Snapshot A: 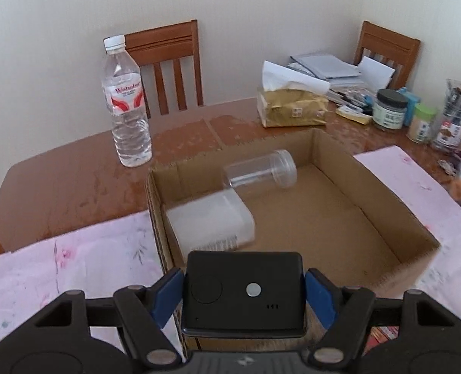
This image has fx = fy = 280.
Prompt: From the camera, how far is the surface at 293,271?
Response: 141 mm

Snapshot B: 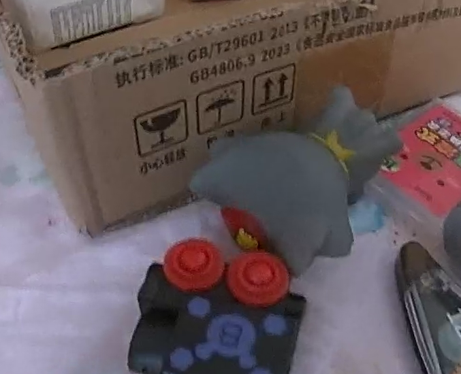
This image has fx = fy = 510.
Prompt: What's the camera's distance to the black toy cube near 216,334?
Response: 141 mm

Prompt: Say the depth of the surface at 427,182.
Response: 214 mm

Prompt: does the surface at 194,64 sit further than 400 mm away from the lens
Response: no

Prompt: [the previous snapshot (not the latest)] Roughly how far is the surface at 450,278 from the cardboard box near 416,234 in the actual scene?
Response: 108 mm

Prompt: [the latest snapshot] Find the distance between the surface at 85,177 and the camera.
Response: 172 mm

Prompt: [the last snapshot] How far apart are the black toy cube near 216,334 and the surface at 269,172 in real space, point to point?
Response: 56 mm

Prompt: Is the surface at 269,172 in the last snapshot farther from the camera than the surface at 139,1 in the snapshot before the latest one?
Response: no

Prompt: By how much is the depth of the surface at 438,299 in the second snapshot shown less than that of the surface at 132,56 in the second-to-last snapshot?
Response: 834 mm

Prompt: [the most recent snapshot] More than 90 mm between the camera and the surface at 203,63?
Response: yes

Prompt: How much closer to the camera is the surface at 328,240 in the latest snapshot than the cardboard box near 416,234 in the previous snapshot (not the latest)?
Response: 81 mm

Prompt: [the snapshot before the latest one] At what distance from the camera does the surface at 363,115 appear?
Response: 573 mm

